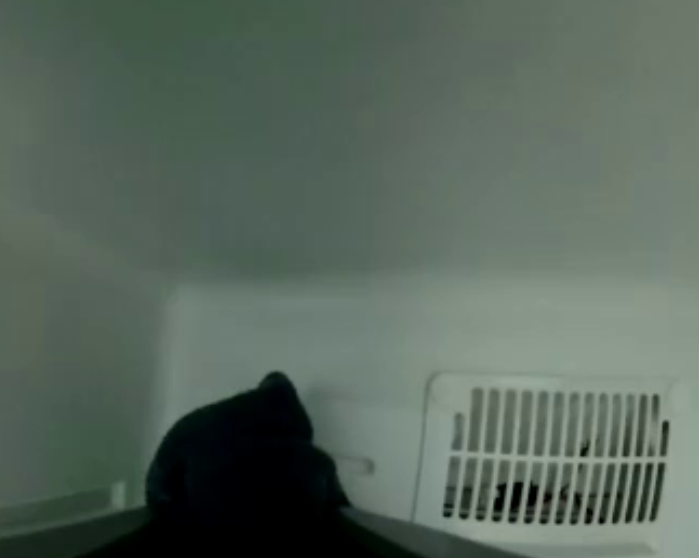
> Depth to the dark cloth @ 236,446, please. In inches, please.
That's 3.0 inches.
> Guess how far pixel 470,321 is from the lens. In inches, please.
I'd say 4.7 inches.
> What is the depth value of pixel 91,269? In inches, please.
The camera is 3.9 inches from pixel 91,269.
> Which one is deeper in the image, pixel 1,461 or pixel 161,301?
Looks like pixel 161,301.
